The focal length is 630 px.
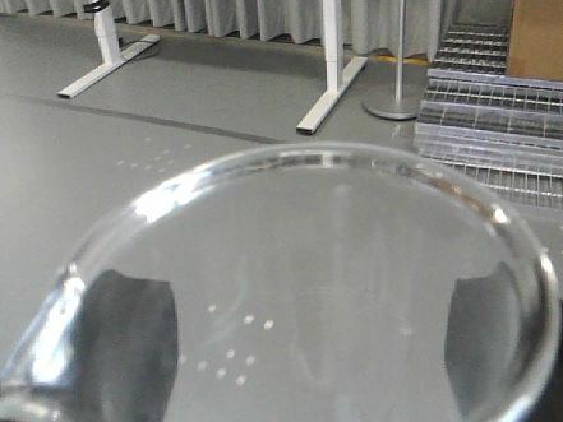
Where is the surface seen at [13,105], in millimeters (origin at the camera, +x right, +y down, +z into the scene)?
(-1044, -418, 2517)

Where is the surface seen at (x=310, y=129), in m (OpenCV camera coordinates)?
(0.100, -0.282, 2.156)

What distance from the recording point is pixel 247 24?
2.816 meters

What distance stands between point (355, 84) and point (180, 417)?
7.862ft

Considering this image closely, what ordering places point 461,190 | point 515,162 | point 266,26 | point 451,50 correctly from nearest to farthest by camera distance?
point 461,190 → point 515,162 → point 451,50 → point 266,26

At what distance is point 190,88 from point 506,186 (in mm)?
1317

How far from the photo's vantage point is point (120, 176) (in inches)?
80.50

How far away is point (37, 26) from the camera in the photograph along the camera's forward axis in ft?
10.674

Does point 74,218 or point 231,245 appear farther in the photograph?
point 74,218

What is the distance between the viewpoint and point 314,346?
0.145 meters

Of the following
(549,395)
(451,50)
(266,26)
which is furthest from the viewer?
(266,26)

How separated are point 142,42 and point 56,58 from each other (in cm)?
38.3

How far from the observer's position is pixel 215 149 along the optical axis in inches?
83.14

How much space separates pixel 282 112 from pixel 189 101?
38.4 cm

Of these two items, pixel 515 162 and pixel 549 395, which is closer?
pixel 549 395

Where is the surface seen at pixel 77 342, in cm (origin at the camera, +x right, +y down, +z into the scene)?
(-3.3, 2.1, 10.9)

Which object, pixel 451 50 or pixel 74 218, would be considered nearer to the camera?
pixel 74 218

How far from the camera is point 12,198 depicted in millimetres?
1988

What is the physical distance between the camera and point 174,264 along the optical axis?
0.421ft

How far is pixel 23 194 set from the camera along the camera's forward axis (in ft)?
6.572

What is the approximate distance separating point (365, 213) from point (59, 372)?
2.70 inches

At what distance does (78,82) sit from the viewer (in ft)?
8.535

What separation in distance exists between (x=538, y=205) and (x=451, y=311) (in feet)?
5.829
